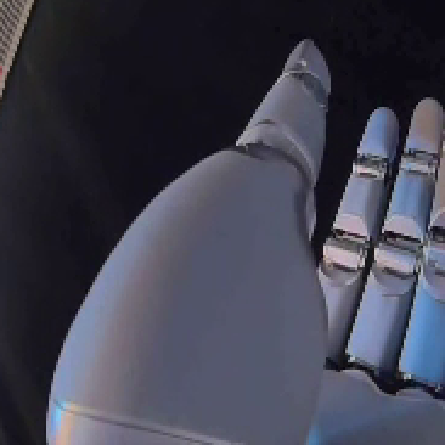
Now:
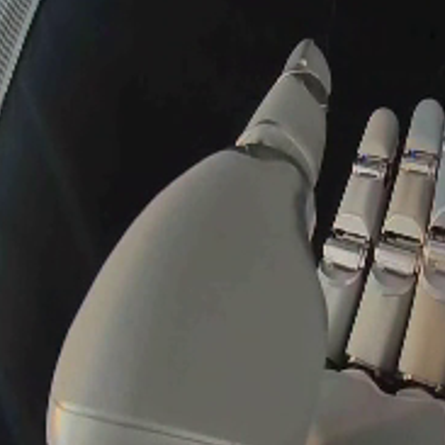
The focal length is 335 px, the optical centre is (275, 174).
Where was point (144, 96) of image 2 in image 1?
[151, 71]
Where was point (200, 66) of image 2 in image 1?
[207, 43]
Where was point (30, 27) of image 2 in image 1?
[34, 5]
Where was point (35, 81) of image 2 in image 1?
[39, 57]
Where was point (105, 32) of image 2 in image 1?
[111, 9]
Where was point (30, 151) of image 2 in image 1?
[35, 127]
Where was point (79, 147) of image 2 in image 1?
[85, 121]
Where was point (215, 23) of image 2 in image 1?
[221, 0]
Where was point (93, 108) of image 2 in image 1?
[99, 83]
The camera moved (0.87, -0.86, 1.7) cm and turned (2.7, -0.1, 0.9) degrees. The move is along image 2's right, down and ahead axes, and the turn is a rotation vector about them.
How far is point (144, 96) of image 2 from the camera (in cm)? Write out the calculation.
In image 1: (151, 71)
Lens distortion: too large to triangulate
Estimated depth ≈ 67.6 cm
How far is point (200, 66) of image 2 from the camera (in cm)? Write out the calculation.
In image 1: (207, 43)
Lens distortion: too large to triangulate
Estimated depth ≈ 63.1 cm
